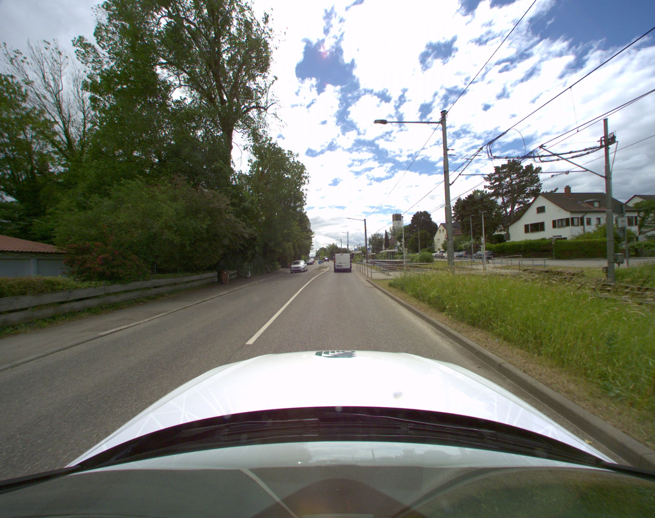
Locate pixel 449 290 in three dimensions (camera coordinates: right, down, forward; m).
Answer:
(3.01, 0.83, 6.28)

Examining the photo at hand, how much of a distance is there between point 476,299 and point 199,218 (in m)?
13.5

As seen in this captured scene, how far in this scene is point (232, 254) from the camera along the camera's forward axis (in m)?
18.2

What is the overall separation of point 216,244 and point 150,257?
3.96 meters

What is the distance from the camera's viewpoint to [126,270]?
8.89 m

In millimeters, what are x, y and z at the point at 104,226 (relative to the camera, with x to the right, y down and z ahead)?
(-7651, -1019, 8255)

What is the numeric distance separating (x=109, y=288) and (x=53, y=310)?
5.58ft

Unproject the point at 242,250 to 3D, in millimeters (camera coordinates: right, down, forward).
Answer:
(-6830, -565, 18696)

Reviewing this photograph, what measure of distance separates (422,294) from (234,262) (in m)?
15.4

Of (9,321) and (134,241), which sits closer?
(9,321)

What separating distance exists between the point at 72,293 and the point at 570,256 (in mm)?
42146

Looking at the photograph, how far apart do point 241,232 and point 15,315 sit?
36.2 ft

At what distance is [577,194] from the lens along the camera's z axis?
3924cm

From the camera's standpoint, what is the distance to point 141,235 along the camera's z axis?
9.23 meters

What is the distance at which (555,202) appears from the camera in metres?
36.7

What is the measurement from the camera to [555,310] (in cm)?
377

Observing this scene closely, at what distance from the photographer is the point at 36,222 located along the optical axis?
67.0ft

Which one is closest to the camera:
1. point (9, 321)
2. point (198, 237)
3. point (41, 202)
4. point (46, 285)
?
point (9, 321)

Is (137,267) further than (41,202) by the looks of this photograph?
No

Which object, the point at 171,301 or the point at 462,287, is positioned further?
the point at 171,301

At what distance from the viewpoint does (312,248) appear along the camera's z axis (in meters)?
69.7

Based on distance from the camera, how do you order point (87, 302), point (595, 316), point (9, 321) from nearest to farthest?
1. point (595, 316)
2. point (9, 321)
3. point (87, 302)

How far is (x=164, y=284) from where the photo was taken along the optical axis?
11.2 m
